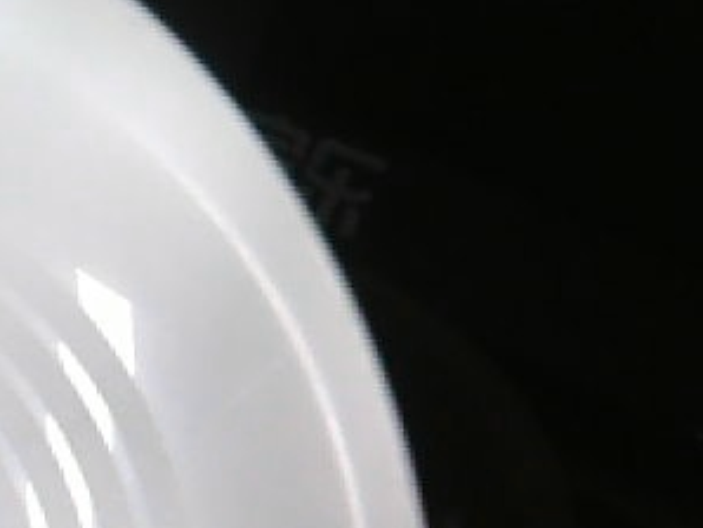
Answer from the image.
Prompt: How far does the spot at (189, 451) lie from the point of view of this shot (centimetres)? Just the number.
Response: 13.7

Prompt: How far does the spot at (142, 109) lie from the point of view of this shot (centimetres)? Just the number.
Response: 14.1

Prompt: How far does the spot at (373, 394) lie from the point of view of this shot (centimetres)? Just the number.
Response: 12.3

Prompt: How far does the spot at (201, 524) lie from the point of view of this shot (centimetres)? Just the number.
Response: 13.5

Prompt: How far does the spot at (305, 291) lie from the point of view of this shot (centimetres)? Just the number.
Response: 13.1

